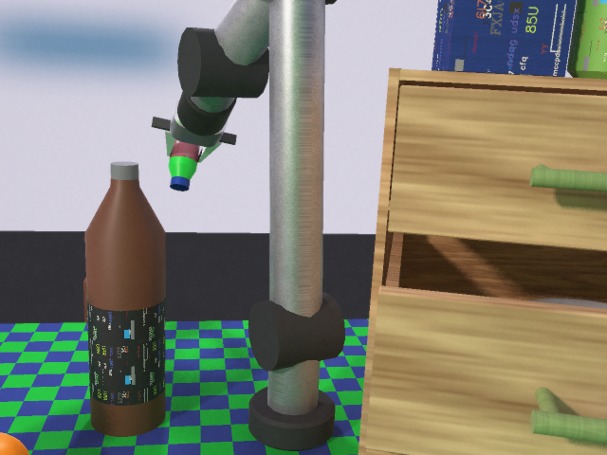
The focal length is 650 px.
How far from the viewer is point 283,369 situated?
731 mm

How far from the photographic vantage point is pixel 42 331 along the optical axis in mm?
1015

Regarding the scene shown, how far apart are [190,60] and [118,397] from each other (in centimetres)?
39.4

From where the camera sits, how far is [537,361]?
0.332 metres

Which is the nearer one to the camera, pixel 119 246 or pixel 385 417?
pixel 385 417

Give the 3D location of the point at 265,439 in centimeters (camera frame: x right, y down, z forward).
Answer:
(-4.4, 24.2, 73.6)

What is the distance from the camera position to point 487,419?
344 millimetres

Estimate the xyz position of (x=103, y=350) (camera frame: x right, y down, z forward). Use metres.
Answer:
(-0.223, 0.137, 0.720)

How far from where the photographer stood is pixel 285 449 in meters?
0.730

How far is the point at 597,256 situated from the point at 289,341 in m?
0.319

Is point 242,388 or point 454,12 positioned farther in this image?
point 242,388

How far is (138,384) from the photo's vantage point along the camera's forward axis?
0.733m

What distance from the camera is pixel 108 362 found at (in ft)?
2.366

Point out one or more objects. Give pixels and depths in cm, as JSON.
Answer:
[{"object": "bottle", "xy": [182, 165], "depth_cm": 100.6}]

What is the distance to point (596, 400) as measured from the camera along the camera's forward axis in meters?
0.331

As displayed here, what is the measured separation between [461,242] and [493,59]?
160mm

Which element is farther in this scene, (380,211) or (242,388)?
(242,388)

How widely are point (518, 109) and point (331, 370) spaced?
0.621 m
